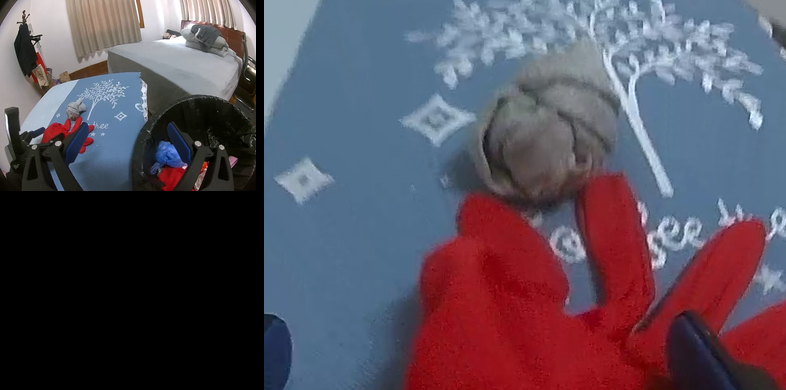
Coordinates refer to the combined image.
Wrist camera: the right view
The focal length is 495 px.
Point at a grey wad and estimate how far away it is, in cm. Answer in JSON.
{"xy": [549, 144], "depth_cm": 16.1}
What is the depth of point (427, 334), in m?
0.097
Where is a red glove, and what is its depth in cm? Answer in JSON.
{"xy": [559, 386], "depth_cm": 9.8}
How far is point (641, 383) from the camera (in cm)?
10.5
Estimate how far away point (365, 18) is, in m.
0.292
